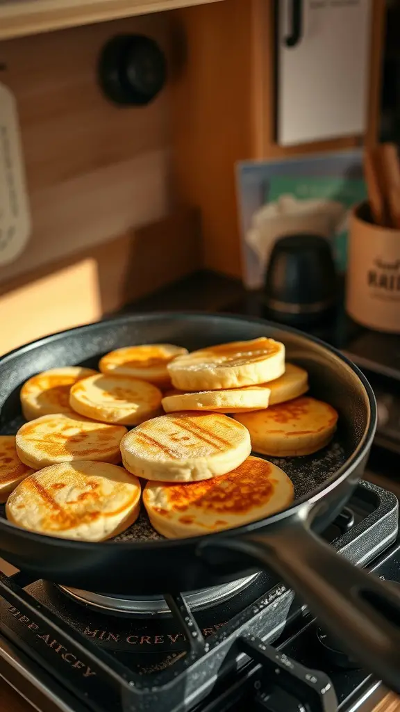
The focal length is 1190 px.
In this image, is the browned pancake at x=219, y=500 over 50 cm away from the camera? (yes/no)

yes

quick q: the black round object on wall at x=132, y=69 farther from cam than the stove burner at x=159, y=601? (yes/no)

yes

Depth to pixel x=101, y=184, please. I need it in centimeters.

Looks like 118.6 cm.

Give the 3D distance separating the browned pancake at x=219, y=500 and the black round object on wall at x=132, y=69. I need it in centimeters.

Best guess: 49.9 cm.

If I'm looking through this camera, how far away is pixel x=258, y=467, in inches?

Pixel x=258, y=467 sits about 32.9 in away.

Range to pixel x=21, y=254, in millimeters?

The depth is 1119 mm.

